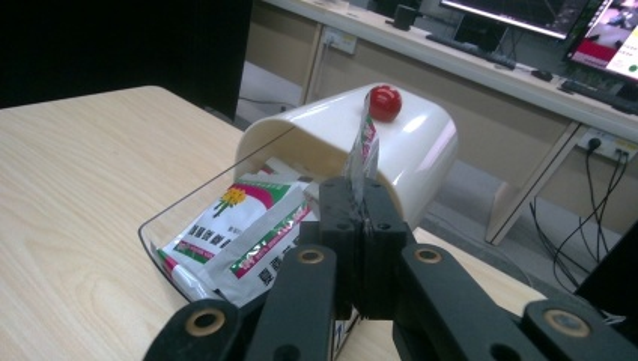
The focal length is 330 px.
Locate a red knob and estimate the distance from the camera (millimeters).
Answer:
[384,101], 218 millimeters

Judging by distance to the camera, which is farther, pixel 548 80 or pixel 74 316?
pixel 548 80

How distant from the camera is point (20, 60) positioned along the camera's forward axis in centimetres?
90.8

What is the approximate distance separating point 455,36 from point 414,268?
74.11 inches

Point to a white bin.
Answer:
[376, 131]

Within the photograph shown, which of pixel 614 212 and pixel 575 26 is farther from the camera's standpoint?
pixel 575 26

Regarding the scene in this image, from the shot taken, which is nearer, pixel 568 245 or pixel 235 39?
pixel 235 39

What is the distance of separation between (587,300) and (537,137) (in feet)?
2.062

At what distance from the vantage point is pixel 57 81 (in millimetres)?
1007

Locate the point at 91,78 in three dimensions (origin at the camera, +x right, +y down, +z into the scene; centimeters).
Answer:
(-75.5, -33.7, 107.7)

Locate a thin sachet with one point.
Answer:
[363, 154]

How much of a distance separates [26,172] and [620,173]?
1.695m

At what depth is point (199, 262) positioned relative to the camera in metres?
0.181

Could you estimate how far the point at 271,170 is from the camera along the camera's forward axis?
247mm

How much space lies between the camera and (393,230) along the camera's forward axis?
0.078 metres

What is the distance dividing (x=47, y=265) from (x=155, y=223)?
0.208m

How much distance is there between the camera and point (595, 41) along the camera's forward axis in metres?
1.408

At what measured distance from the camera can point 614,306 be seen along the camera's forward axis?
1.117 metres

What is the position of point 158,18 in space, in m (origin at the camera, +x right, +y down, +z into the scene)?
(-0.568, -0.575, 1.156)

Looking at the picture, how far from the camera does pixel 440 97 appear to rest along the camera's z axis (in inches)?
56.51
